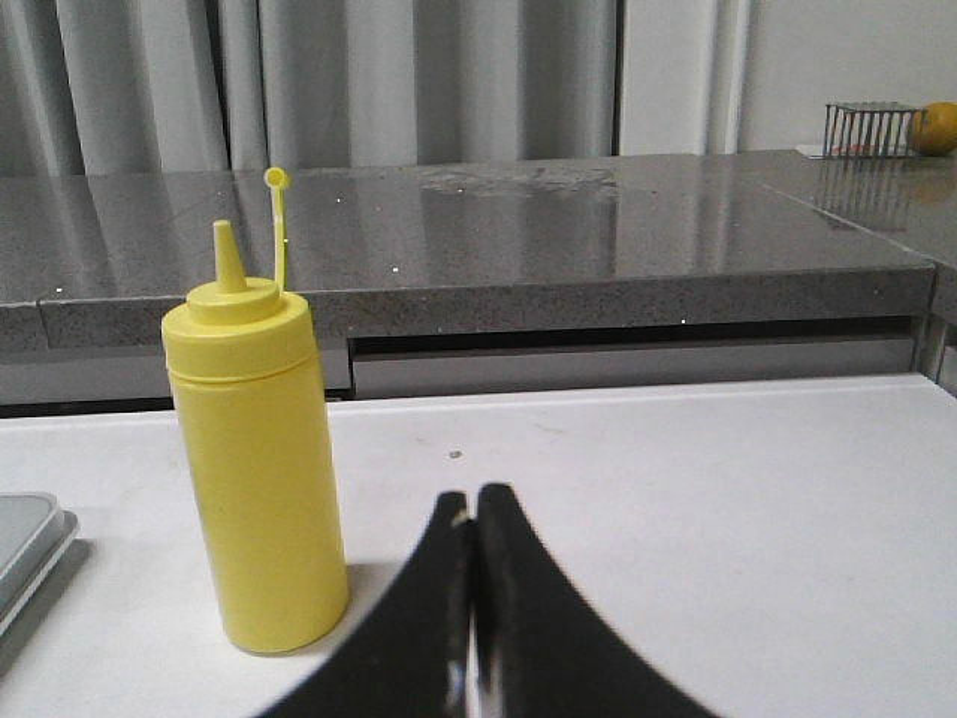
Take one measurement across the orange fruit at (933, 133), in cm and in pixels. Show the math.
True span ≈ 6.9 cm
Endpoints: (933, 103), (933, 154)
Span in the image = 154 - 103 = 51 px
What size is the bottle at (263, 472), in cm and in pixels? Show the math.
True span ≈ 20.0 cm
Endpoints: (217, 224), (297, 647)
Span in the image = sqrt((297 - 217)^2 + (647 - 224)^2) = 430 px
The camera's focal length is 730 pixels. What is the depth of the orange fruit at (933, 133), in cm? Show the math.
Depth = focal length * true span / span in the image = 730 * 6.9 / 51 = 98.8 cm
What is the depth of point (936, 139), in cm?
100.9
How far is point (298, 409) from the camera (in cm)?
31.8
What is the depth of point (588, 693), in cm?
6.3
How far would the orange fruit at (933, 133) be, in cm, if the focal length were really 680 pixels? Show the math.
Depth = focal length * true span / span in the image = 680 * 6.9 / 51 = 92.0 cm
